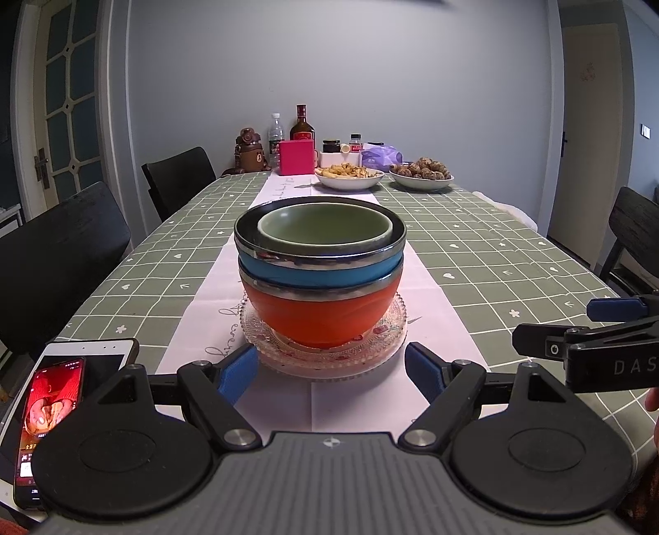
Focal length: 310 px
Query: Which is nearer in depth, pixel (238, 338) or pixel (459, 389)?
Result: Pixel (459, 389).
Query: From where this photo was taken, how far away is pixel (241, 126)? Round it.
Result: ~113 centimetres.
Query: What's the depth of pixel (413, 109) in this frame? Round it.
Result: ~116 centimetres.
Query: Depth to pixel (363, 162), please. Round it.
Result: ~105 centimetres.
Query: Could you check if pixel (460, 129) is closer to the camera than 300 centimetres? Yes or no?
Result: Yes.
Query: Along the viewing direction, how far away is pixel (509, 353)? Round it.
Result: ~26 centimetres.
